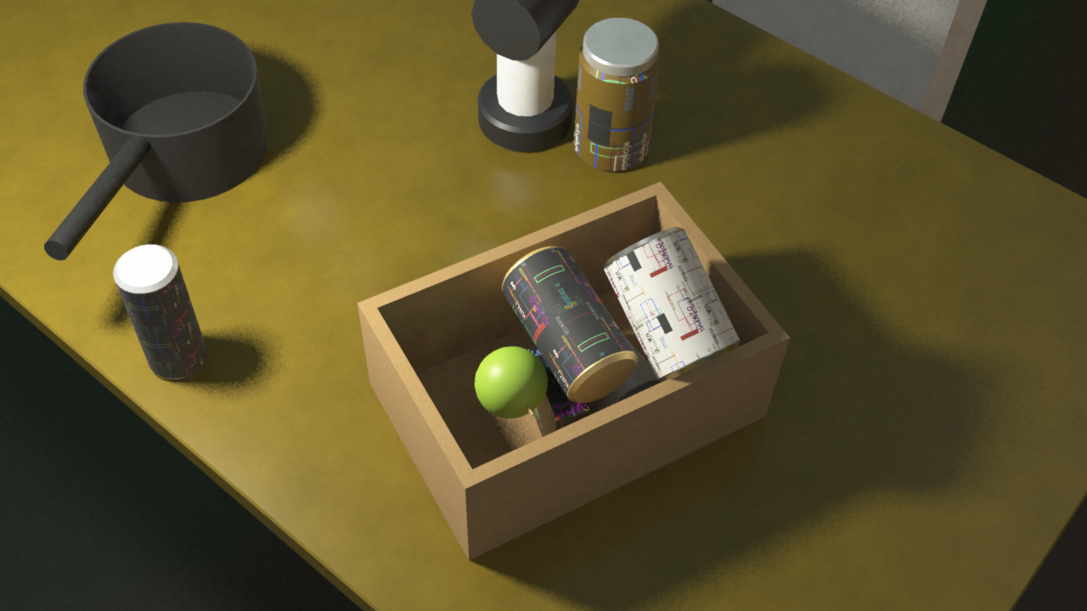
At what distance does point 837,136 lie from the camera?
133.5 centimetres

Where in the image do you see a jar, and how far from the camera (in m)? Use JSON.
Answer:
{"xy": [616, 93], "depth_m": 1.202}

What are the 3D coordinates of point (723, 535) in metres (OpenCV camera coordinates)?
(0.151, 0.194, 1.037)

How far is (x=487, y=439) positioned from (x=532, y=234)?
18.5 cm

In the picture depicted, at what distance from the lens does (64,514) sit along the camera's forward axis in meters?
2.07

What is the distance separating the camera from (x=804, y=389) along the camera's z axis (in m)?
1.13

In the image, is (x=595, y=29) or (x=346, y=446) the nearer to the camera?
(x=346, y=446)

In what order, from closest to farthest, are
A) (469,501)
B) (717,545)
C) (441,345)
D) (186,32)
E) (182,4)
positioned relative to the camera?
(469,501), (717,545), (441,345), (186,32), (182,4)

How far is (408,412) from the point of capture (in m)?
1.01

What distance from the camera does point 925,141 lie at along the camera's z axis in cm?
133.4

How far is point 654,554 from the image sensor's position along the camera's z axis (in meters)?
1.02

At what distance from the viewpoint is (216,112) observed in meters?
1.33

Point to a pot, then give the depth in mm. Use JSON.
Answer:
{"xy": [167, 100], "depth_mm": 1339}

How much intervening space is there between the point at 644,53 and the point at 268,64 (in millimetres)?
452

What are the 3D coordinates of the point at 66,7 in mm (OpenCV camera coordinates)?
(-557, -349, 1436)

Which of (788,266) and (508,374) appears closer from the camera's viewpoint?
(508,374)

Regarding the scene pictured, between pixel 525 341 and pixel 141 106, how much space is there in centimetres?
51.7

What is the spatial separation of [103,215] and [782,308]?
2.241 feet

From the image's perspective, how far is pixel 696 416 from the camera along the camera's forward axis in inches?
40.81
